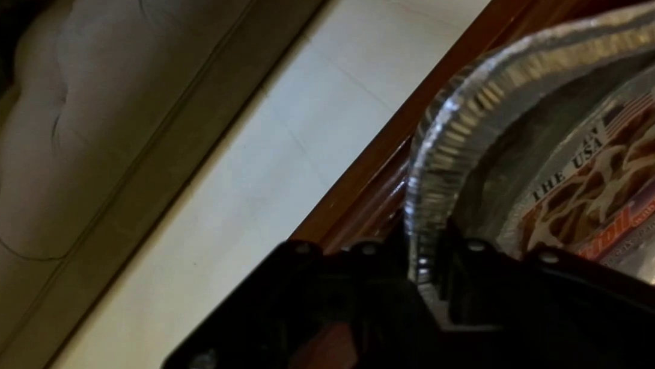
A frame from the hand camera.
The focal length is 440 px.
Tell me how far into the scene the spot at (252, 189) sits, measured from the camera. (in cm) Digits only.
47.6
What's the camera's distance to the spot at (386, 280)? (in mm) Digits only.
108
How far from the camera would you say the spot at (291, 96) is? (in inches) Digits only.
19.5
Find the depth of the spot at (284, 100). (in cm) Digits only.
50.3
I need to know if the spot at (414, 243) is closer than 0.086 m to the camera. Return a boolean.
false
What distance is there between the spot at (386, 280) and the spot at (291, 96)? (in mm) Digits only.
411
